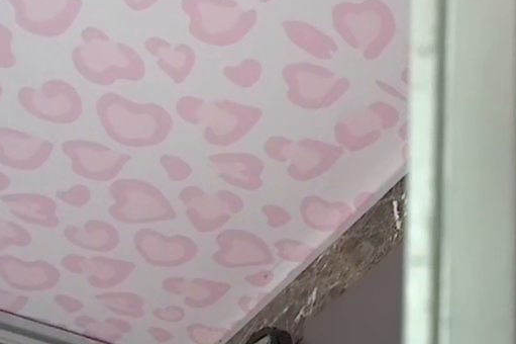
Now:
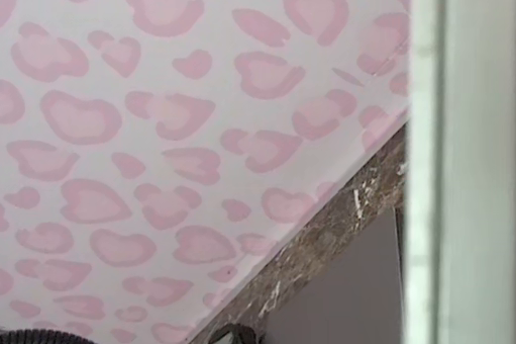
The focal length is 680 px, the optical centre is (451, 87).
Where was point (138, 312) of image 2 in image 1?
[176, 311]
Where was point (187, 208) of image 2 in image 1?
[229, 212]
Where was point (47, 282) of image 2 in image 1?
[91, 278]
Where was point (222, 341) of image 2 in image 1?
[259, 343]
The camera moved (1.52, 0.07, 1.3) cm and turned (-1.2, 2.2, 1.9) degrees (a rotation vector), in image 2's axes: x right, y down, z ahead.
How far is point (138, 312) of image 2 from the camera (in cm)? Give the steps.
In image 1: (176, 311)
Lens distortion: small, but non-square pixels can throw off triangulation
Depth by eye ≈ 88.6 cm
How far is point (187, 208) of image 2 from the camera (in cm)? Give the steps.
In image 1: (229, 212)
Lens distortion: small, but non-square pixels can throw off triangulation
Depth by eye ≈ 77.4 cm
